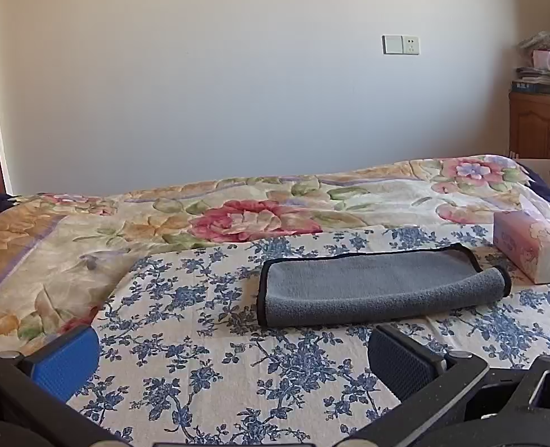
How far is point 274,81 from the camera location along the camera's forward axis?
1.708 metres

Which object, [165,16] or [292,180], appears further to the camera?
[165,16]

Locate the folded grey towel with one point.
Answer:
(379,291)

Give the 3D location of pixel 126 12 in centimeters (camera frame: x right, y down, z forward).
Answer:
(-62.2, -91.8, 156.3)

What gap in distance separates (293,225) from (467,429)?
74.9cm

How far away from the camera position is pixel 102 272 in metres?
0.635

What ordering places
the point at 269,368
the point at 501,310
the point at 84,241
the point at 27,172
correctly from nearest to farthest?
1. the point at 269,368
2. the point at 501,310
3. the point at 84,241
4. the point at 27,172

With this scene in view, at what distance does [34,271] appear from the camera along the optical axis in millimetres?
613

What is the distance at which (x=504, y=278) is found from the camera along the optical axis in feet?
1.387

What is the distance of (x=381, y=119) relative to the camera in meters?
1.779

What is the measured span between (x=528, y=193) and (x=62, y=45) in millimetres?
1839

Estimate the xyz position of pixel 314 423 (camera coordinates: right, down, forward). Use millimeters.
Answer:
(33, 152, 293)

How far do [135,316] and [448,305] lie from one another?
35.8cm

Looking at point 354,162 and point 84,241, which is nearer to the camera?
point 84,241

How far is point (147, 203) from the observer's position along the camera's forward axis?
38.75 inches

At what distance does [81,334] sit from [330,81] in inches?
68.87

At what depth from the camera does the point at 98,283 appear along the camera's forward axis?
603mm

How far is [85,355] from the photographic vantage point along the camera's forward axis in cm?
12.1
